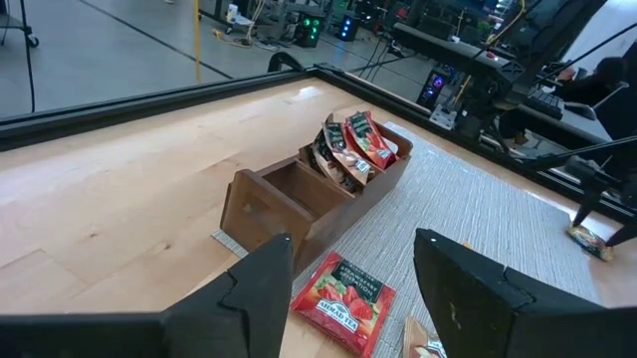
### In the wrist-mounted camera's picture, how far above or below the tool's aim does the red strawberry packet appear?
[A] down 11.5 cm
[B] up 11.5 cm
A

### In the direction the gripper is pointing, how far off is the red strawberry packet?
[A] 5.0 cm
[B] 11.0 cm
B

